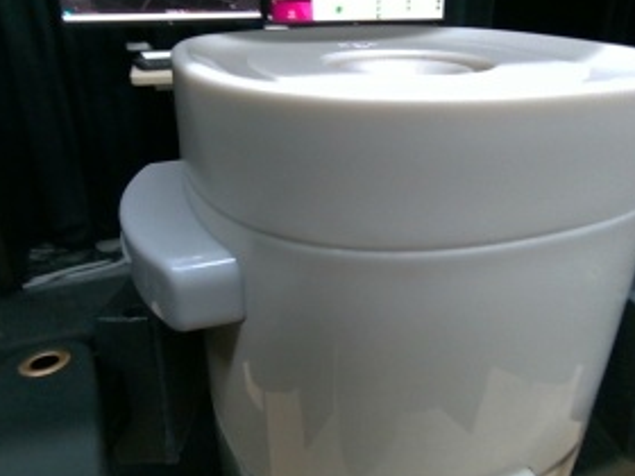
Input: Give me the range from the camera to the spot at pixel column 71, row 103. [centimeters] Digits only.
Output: 190
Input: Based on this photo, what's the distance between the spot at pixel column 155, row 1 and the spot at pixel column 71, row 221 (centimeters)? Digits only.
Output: 92
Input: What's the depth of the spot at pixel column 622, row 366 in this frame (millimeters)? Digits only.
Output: 79
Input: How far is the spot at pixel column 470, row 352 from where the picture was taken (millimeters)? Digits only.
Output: 61
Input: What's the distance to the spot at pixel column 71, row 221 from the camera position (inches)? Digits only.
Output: 79
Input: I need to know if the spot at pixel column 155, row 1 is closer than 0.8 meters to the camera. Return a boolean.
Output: false
